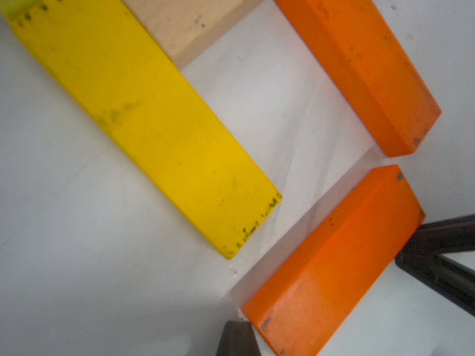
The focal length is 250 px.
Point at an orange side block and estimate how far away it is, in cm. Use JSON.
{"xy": [301, 306], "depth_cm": 9.2}
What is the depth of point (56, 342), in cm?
7.9
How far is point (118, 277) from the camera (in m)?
0.085
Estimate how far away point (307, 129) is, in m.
0.109
